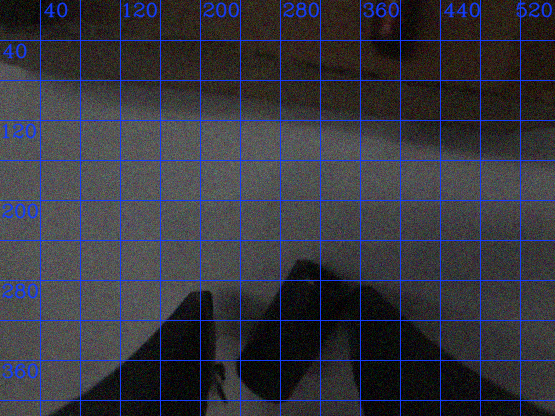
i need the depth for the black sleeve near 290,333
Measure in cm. 11.1cm
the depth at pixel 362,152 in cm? 11.8cm
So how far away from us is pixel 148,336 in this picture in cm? 13.1cm
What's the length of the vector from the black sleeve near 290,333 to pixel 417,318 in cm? 3.6cm
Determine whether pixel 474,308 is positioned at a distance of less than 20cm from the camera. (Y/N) Y
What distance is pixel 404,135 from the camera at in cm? 11.6cm
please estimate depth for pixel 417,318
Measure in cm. 11.8cm
